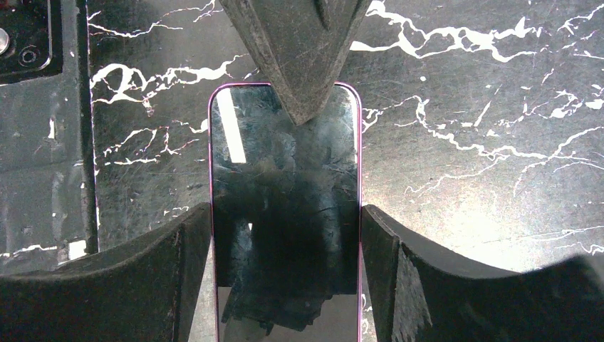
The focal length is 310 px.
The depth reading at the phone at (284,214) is 14.0 centimetres.
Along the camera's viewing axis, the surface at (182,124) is 19.0 centimetres out.
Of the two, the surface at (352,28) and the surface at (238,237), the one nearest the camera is the surface at (352,28).
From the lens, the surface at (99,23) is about 20.3 centimetres away.
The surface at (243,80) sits 19.3 centimetres from the camera.
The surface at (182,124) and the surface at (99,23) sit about 9.3 centimetres from each other.
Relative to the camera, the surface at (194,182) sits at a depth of 18.5 centimetres.
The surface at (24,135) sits 19.6 centimetres from the camera.
